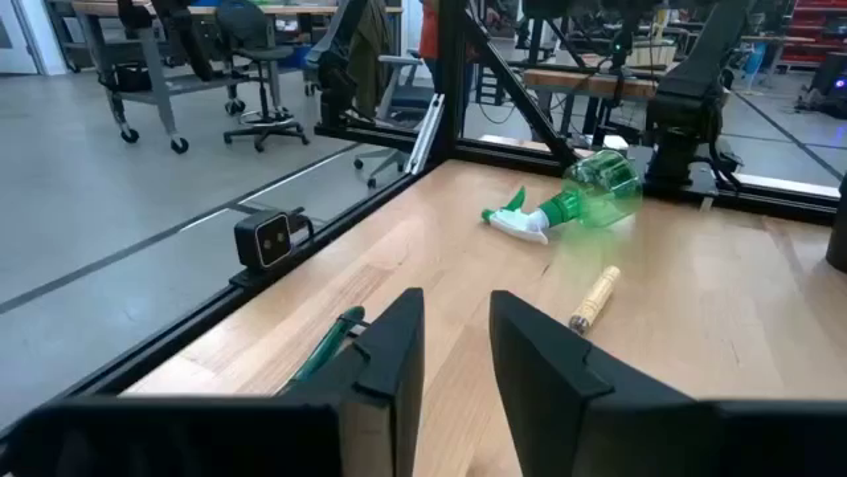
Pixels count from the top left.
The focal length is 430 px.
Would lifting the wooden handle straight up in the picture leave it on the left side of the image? no
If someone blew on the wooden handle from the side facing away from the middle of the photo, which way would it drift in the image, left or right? left
